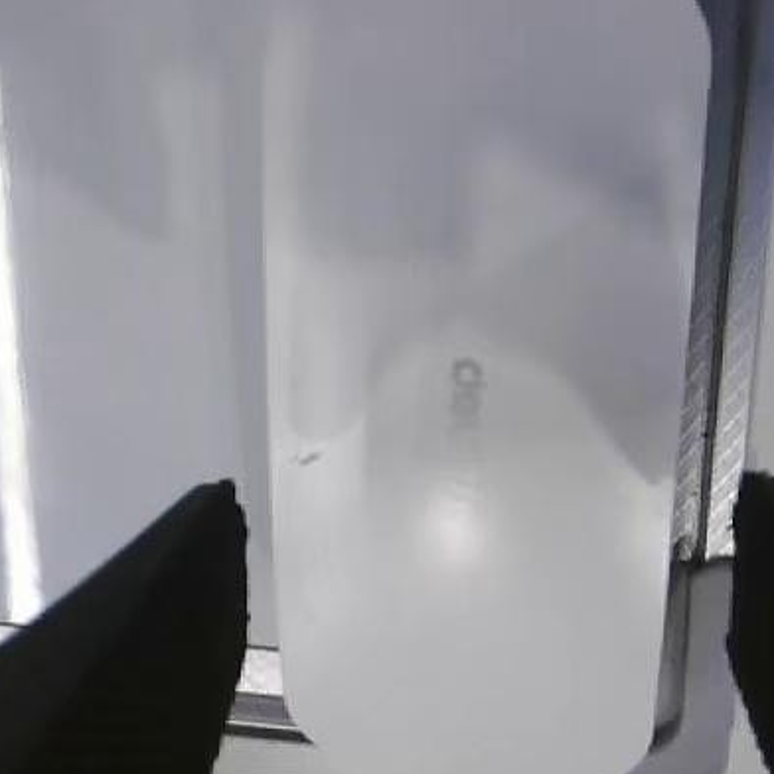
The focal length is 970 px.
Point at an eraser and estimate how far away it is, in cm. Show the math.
Location: (480, 354)
Edges: (270, 342), (681, 376)
Span in pixels = sqrt((681 - 270)^2 + (376 - 342)^2) = 412 px
Physical span: about 6.5 cm
Depth = focal length * physical span / span in pixels = 970 * 6.5 / 412 = 15.3 cm
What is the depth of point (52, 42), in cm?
18.2
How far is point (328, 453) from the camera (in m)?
0.16
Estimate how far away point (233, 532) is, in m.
0.12
